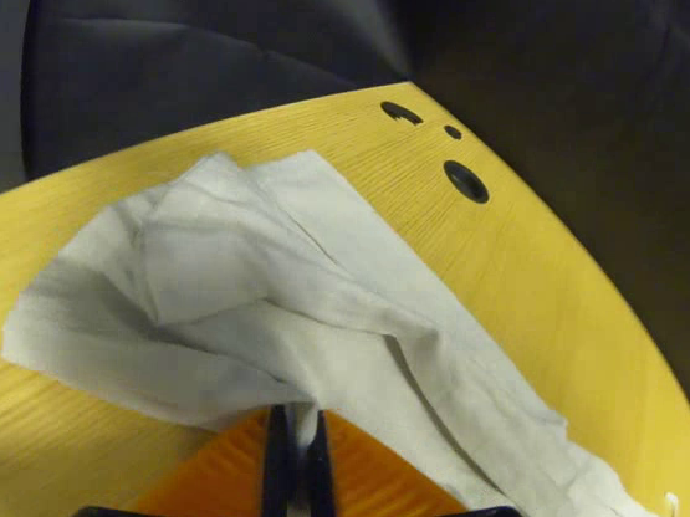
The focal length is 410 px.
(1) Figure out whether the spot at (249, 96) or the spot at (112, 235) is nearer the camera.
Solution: The spot at (112, 235) is closest.
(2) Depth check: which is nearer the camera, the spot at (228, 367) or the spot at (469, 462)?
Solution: Looks like the spot at (228, 367).
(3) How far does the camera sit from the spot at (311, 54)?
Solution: Somewhere near 42.8cm.
